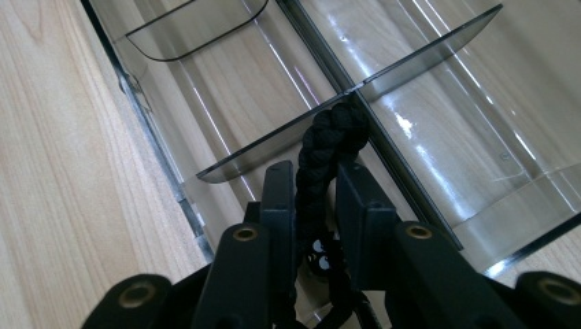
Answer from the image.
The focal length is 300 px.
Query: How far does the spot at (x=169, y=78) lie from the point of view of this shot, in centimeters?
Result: 13.3 cm
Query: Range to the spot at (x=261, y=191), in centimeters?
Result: 12.2 cm
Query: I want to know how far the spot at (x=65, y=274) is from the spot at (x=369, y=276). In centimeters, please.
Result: 12.1 cm
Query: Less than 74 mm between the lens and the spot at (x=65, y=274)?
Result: no
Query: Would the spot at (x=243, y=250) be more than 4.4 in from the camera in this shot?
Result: no
